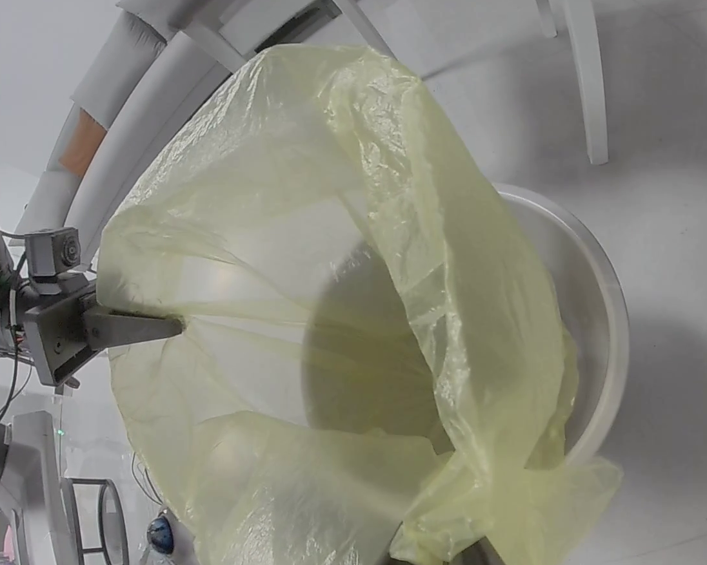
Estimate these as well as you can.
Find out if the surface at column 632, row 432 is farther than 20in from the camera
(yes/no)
no
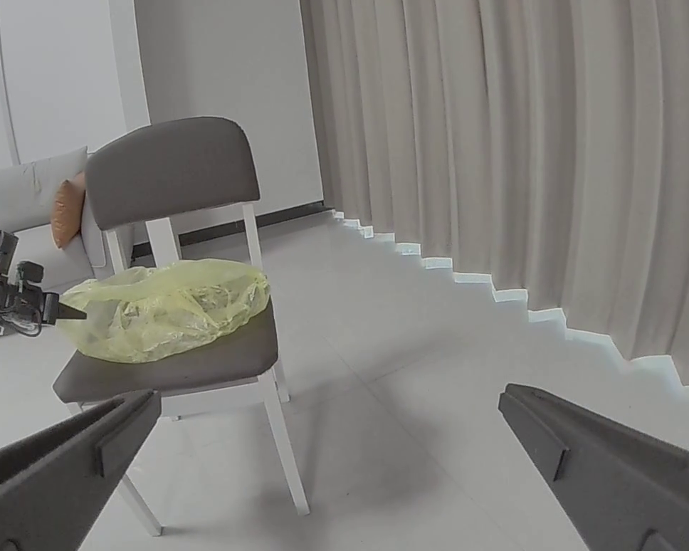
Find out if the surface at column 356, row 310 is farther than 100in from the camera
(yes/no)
no
